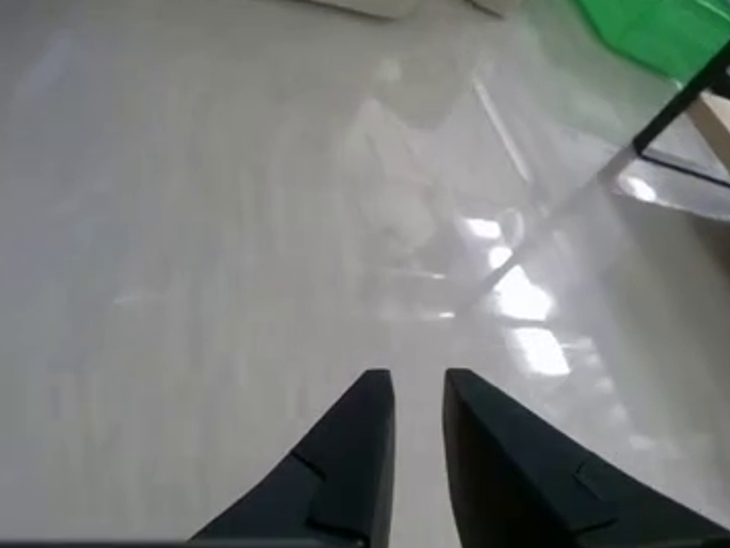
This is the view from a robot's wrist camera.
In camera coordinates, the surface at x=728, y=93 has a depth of 52.2 cm.
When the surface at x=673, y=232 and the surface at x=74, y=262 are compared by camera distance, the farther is the surface at x=673, y=232.
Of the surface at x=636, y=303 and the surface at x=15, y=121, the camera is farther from the surface at x=636, y=303.
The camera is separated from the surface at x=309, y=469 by 7.1 cm.
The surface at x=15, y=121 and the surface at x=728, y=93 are 52.1 cm apart.
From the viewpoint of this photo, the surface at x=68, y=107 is 18.7 cm away.
